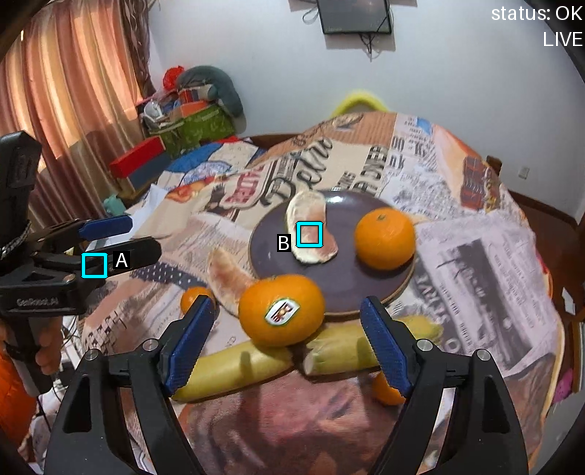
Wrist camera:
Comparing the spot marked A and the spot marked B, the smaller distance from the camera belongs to the spot marked A.
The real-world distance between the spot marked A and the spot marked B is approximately 8.5 in.
